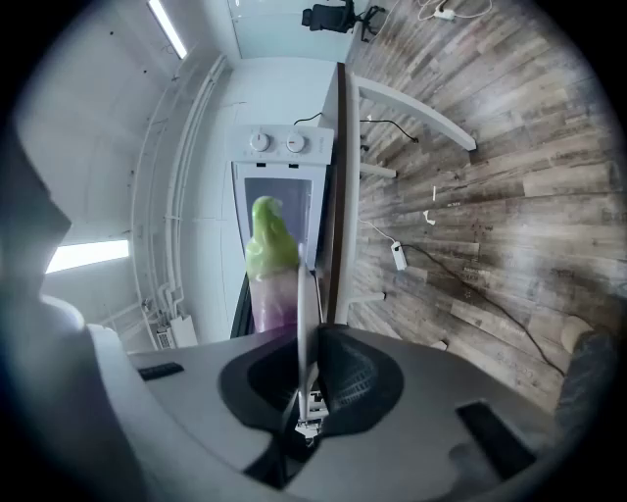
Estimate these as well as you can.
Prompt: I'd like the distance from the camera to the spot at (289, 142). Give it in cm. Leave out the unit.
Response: 25.9

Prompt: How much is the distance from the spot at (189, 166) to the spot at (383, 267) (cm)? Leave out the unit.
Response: 354.9

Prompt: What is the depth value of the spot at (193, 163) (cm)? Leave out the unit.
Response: 208.4

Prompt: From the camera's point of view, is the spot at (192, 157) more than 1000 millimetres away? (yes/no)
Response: yes

